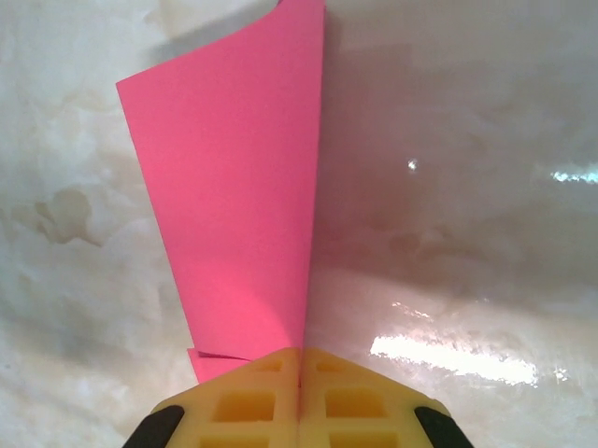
Tell me how far into the scene pixel (191, 224) sits, measured from the camera. [centimetres] Just the number.
14.0
Is pixel (190, 60) or pixel (586, 159) the nearer one?
pixel (586, 159)
For this image, determine the depth of pixel (291, 202). [centimetres] Just the number.
12.2
